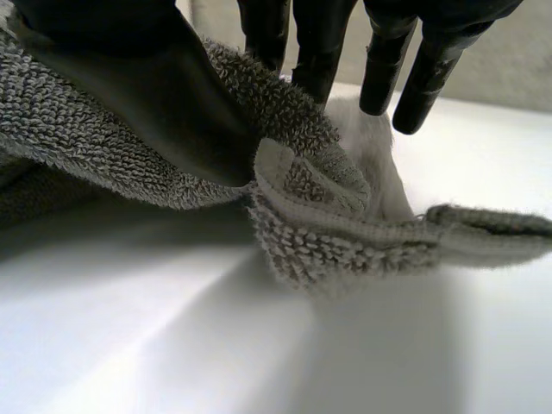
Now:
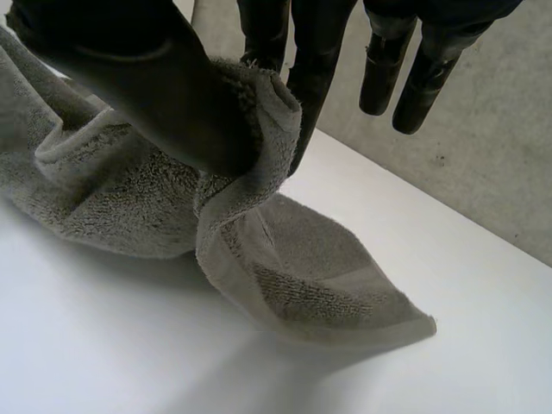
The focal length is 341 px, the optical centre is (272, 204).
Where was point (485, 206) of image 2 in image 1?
out of view
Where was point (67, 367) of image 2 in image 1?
out of view
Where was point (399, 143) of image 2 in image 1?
[485, 64]
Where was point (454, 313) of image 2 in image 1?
out of view
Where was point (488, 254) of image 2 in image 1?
out of view
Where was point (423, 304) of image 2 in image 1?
out of view
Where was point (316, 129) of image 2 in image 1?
hidden
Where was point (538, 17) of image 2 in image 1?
out of view
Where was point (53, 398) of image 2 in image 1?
out of view
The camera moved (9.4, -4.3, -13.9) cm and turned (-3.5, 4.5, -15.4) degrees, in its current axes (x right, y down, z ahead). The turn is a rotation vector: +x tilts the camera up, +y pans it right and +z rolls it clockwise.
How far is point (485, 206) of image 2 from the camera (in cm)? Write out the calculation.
In image 1: out of view, so can't triangulate
Depth ≈ 64.1 cm
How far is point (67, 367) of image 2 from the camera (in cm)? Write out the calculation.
In image 1: out of view, so can't triangulate
Depth ≈ 28.6 cm
